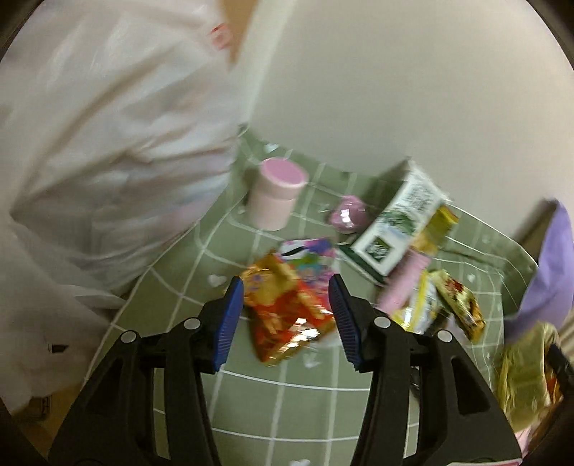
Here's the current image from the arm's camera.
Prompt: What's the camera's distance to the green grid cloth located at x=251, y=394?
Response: about 5.5 in

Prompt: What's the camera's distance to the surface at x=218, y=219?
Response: about 8.5 in

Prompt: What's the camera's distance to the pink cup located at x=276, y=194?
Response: about 8.3 in

